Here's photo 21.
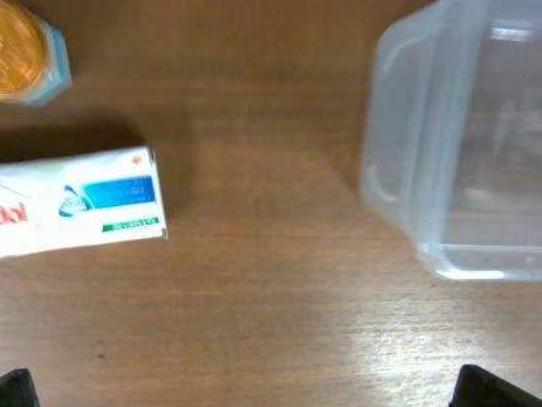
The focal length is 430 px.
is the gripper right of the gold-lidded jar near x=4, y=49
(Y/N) Y
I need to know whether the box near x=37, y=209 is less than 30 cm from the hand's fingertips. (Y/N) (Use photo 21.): Y
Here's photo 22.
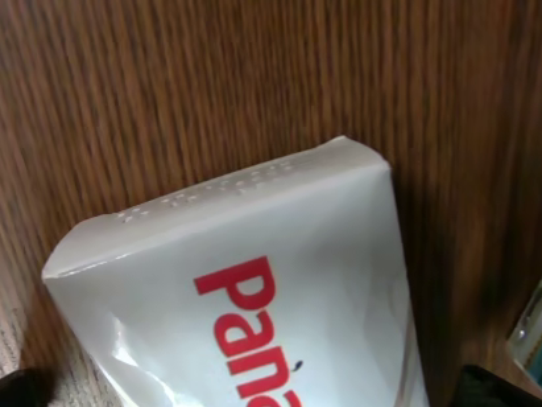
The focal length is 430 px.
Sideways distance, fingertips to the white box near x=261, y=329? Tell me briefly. For the white box near x=261, y=329: 0.3 cm right.
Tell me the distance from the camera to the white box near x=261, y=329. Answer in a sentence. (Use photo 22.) I'd estimate 6.4 cm.
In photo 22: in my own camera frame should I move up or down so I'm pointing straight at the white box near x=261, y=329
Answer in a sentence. Move the hand up.
